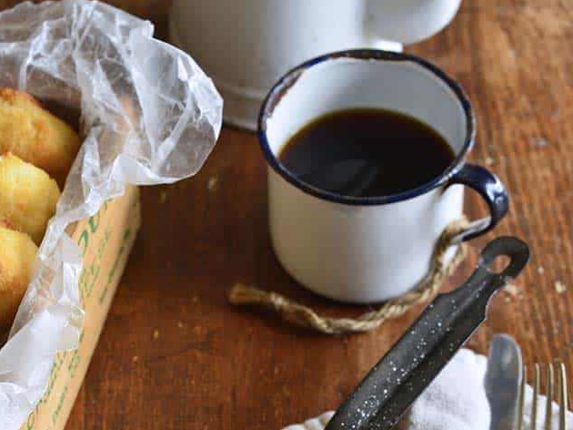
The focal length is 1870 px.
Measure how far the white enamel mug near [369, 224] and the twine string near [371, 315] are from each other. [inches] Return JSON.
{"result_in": 2.0}

